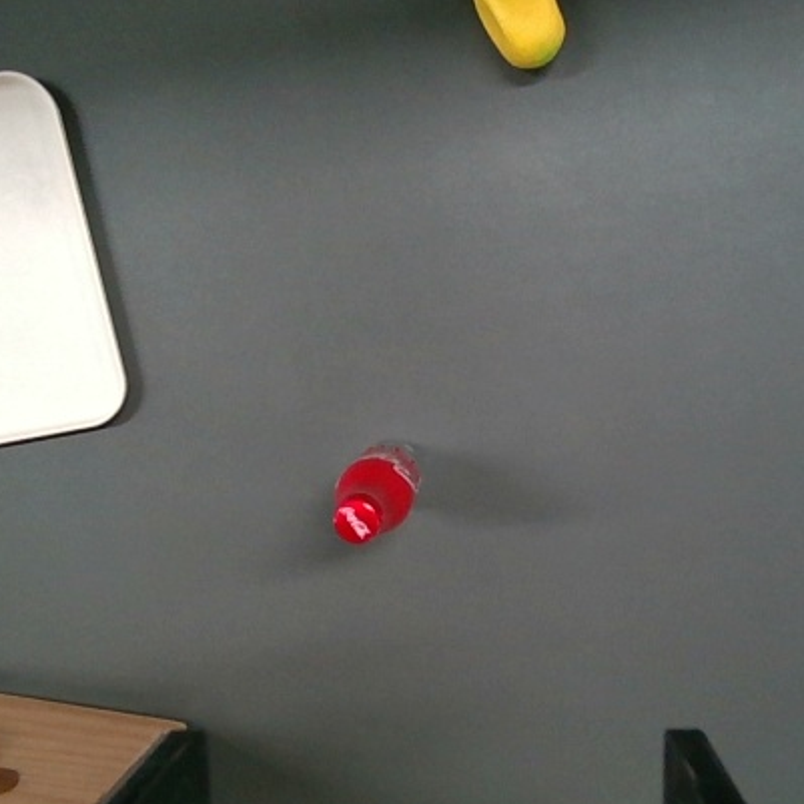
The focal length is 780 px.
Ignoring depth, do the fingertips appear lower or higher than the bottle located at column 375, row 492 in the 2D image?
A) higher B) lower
B) lower
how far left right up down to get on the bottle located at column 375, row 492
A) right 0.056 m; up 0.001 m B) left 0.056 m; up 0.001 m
B) left 0.056 m; up 0.001 m
